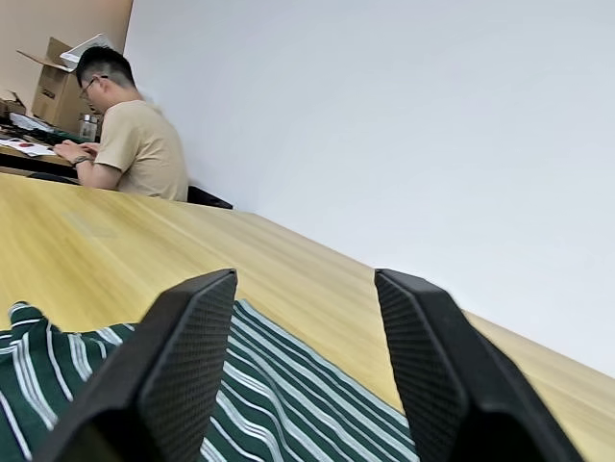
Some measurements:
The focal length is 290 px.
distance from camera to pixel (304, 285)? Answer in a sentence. The scene depth at pixel (304, 285) is 55.8 cm.
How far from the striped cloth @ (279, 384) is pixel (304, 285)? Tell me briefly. Straight-line distance, pixel (304, 285) to the striped cloth @ (279, 384): 27.7 cm.
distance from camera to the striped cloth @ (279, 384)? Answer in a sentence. The depth of the striped cloth @ (279, 384) is 29.0 cm.
